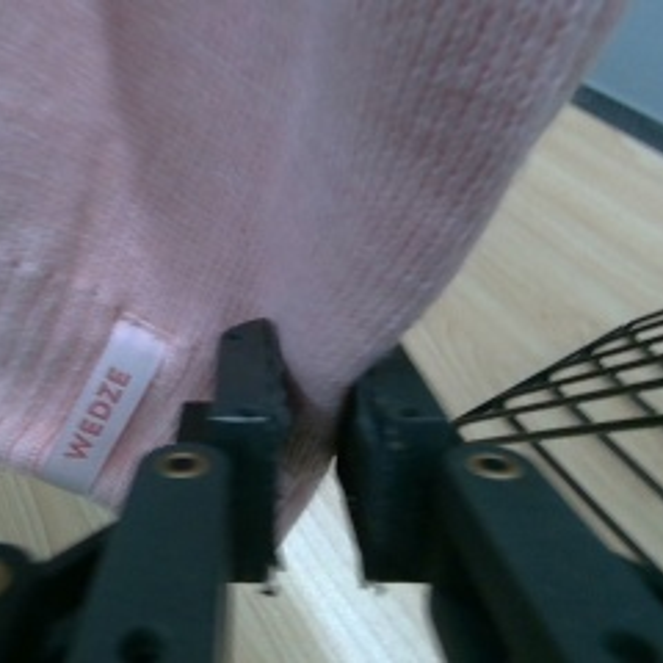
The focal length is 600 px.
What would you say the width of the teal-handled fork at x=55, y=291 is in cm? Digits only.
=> Teal-handled fork not visible.
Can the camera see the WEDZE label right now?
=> Yes.
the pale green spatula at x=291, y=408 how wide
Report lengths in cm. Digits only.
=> No pale green spatula in view.
